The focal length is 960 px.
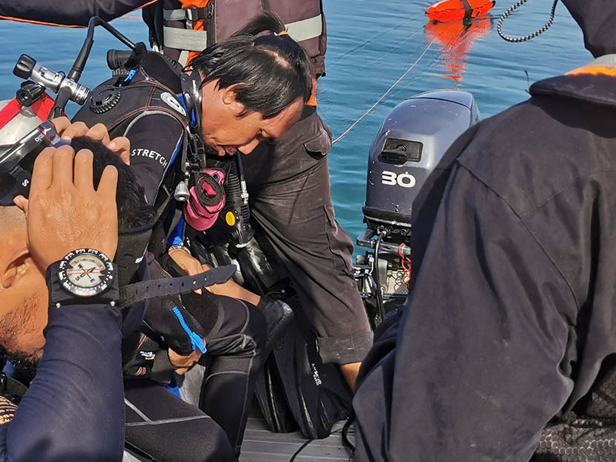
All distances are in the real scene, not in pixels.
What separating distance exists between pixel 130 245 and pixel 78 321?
249 millimetres

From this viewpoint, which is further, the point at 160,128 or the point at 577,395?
the point at 160,128

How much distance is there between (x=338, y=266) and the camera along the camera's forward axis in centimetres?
378

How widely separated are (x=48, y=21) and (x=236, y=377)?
56.5 inches

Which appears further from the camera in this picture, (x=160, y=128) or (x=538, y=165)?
(x=160, y=128)

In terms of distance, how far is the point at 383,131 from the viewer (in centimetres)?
417

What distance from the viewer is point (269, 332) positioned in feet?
11.6

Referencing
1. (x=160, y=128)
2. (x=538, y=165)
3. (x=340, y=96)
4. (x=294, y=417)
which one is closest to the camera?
(x=538, y=165)

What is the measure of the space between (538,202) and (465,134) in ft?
0.46

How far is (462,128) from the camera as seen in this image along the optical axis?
429 cm

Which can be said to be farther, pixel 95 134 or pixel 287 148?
pixel 287 148

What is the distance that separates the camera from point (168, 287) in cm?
180

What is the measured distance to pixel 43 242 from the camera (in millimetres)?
1672

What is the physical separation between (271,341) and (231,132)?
0.80m

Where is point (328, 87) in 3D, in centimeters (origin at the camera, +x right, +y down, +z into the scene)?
(22, -155, 1031)

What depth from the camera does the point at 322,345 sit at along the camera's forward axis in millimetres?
3720

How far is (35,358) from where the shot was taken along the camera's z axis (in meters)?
2.03

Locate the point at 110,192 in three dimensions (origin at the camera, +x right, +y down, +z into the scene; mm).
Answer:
(-355, -70, 1725)

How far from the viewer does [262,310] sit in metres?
3.57

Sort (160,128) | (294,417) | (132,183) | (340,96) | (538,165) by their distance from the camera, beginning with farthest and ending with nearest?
(340,96), (294,417), (160,128), (132,183), (538,165)

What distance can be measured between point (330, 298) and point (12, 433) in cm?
231

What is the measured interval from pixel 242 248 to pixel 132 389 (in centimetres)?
116

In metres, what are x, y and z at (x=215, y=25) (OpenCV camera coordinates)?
(-0.37, -0.82, 3.77)
